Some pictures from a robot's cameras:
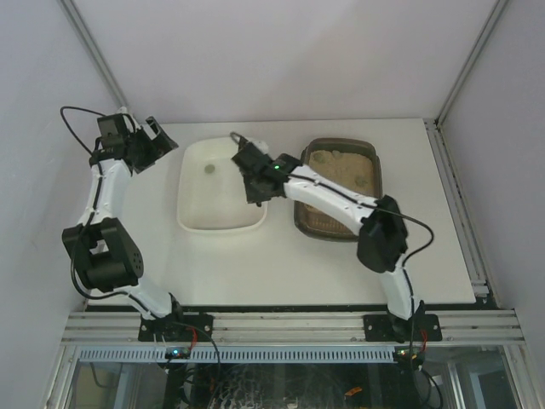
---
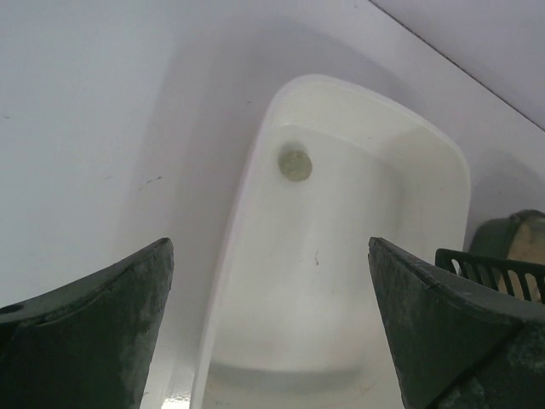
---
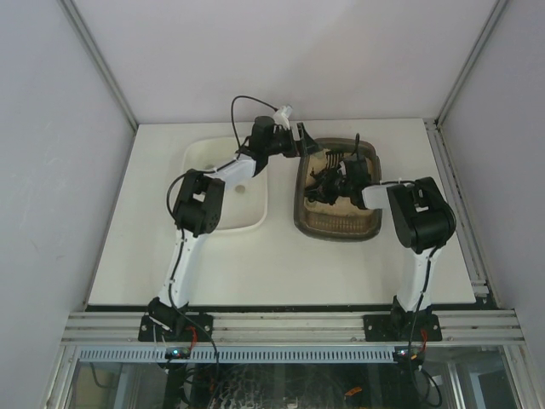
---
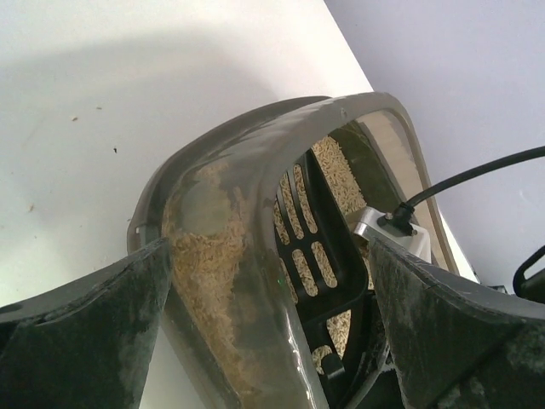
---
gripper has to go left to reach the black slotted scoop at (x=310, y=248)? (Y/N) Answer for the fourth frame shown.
N

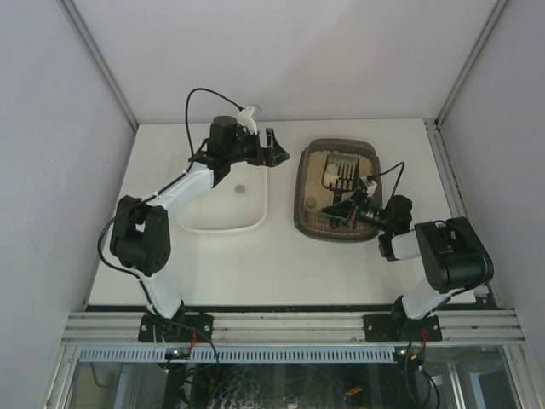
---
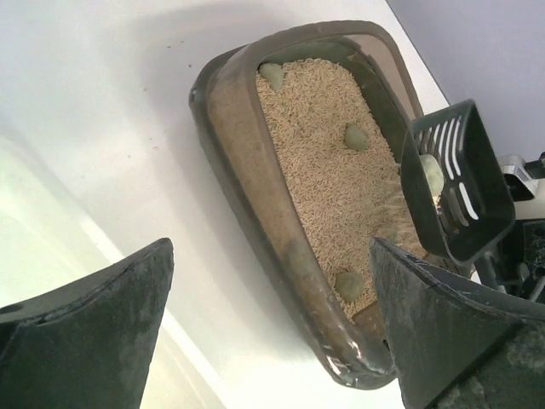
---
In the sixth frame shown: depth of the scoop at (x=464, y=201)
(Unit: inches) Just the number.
10.8

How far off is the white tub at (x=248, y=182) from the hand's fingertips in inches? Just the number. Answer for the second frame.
5.1

